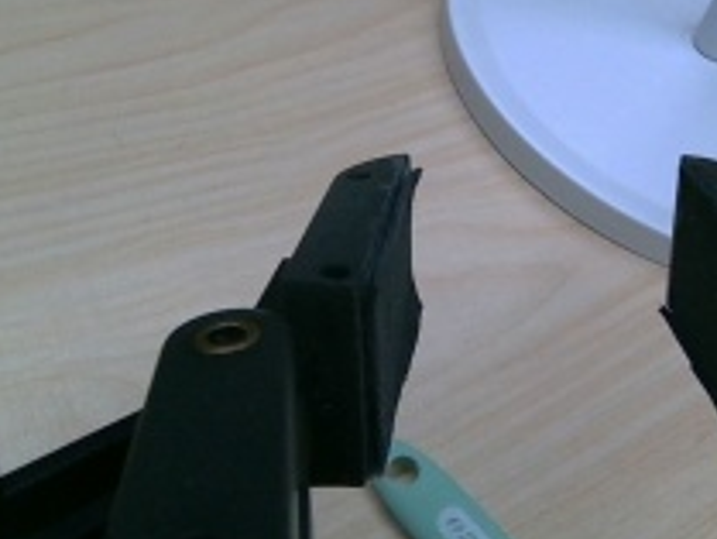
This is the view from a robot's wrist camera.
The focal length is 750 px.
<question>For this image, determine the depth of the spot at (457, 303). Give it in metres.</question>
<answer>Approximately 0.203 metres</answer>
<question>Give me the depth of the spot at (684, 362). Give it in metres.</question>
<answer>Approximately 0.198 metres</answer>
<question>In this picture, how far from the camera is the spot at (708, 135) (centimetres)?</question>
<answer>Approximately 23.5 centimetres</answer>
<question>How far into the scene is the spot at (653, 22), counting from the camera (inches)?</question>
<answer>Approximately 10.5 inches</answer>
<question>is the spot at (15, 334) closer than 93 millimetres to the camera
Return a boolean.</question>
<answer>False</answer>
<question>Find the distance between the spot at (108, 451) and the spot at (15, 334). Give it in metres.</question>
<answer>Approximately 0.124 metres</answer>
